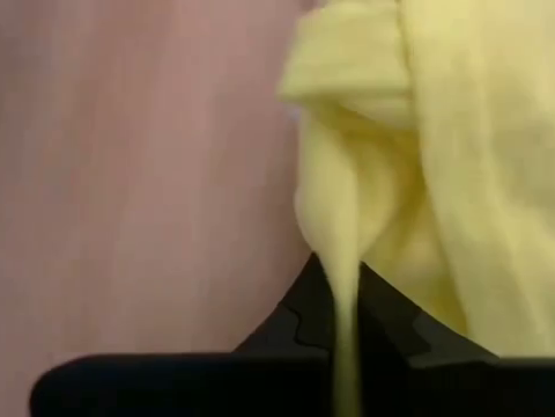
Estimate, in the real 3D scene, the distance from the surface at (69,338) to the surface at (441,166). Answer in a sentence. Between the surface at (69,338) and the surface at (441,166), the distance is 5.0 in.
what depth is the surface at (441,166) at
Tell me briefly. The depth of the surface at (441,166) is 4.8 in.
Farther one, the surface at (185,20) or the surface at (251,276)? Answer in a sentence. As for the surface at (185,20) and the surface at (251,276), the farther away is the surface at (185,20).
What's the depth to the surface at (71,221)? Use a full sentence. The distance from the camera to the surface at (71,221) comes out to 4.8 in.
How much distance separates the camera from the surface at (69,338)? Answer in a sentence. From the lens, the surface at (69,338) is about 4.5 in away.
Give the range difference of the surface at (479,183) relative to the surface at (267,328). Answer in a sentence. Along the optical axis, the surface at (479,183) is offset behind the surface at (267,328) by 2.4 in.
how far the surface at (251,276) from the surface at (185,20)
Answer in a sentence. The vector from the surface at (251,276) to the surface at (185,20) has a length of 4.1 in.
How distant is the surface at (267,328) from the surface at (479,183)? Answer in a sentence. The Euclidean distance from the surface at (479,183) to the surface at (267,328) measures 3.9 in.
